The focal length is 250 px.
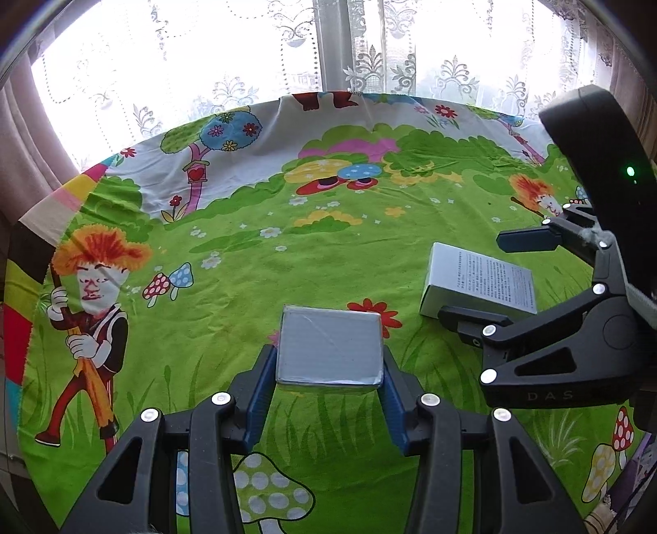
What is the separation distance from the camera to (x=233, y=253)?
0.225m

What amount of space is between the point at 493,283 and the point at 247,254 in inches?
7.90

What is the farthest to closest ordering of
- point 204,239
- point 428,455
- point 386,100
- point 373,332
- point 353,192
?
point 386,100
point 353,192
point 204,239
point 373,332
point 428,455

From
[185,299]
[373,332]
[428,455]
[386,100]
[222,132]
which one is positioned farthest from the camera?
[386,100]

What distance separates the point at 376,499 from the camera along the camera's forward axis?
105mm

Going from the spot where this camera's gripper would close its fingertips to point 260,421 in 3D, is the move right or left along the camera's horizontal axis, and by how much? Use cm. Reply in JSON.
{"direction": "left", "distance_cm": 2.3}

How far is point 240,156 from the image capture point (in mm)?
328

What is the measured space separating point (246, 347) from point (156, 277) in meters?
0.135

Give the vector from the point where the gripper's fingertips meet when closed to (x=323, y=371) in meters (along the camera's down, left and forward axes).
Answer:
(-0.001, 0.000, -0.035)

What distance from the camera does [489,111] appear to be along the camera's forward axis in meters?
0.361

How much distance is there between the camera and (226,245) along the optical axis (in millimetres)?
233

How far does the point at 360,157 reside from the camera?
31.6 cm

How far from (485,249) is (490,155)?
24.6cm

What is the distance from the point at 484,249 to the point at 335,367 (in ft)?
0.635

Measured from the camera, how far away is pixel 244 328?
0.584ft

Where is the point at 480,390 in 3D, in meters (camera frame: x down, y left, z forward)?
(0.071, -0.105, 0.136)

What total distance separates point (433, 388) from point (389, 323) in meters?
0.055

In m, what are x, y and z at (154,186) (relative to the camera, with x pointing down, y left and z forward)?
(-0.142, 0.246, 0.288)

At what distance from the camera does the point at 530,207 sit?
0.243m

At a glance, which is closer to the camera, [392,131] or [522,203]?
[522,203]

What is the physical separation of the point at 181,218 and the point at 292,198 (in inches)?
5.67

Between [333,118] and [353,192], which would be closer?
[353,192]

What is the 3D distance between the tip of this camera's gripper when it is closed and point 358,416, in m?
0.050

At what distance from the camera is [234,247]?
0.755ft

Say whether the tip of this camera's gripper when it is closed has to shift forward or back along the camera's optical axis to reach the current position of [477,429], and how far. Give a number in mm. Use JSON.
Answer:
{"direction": "back", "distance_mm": 68}

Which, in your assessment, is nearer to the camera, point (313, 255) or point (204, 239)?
point (313, 255)

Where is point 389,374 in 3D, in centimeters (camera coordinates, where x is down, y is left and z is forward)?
(3.5, -2.6, 9.4)
